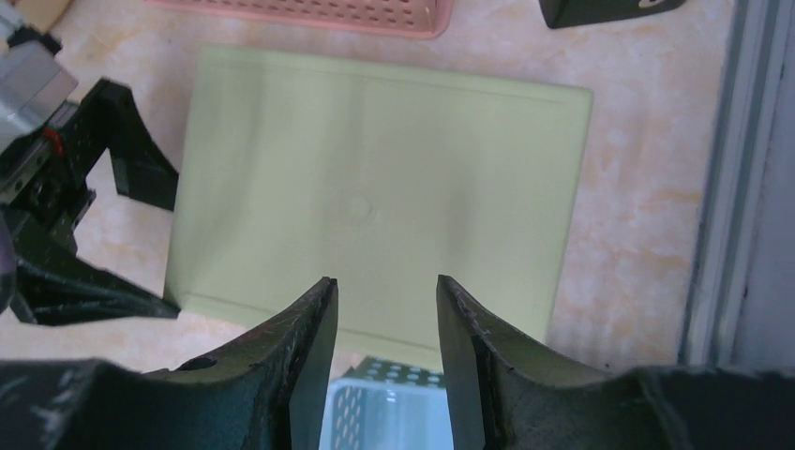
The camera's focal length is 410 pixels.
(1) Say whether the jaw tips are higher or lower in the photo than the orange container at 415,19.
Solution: lower
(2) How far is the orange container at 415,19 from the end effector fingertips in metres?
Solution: 0.247
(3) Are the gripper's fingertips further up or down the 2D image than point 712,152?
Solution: down
